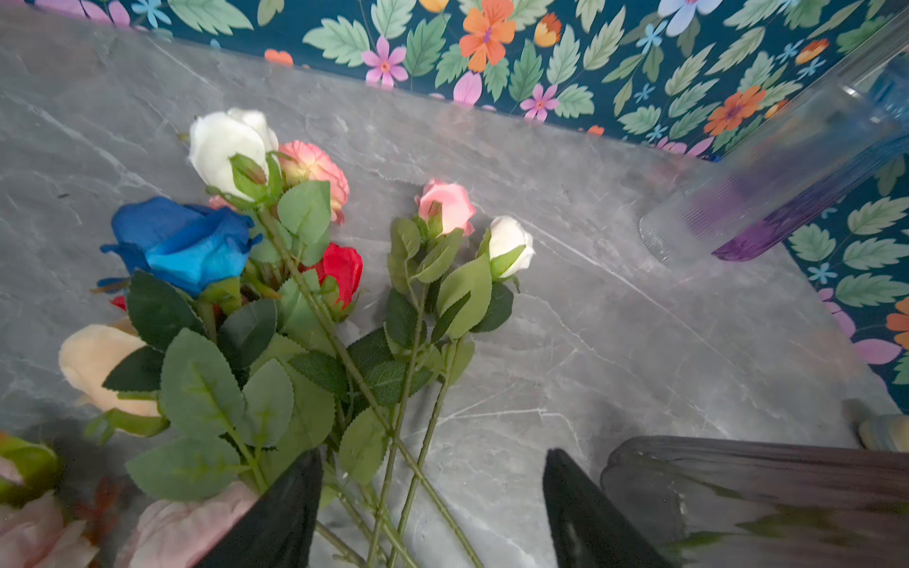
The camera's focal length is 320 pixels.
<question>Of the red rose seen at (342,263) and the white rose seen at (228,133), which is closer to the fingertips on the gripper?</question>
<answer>red rose</answer>
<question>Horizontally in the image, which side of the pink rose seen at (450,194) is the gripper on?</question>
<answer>left</answer>
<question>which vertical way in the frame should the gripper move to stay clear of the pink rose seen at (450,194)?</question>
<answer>down</answer>
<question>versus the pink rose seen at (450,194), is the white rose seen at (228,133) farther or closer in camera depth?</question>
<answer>closer</answer>
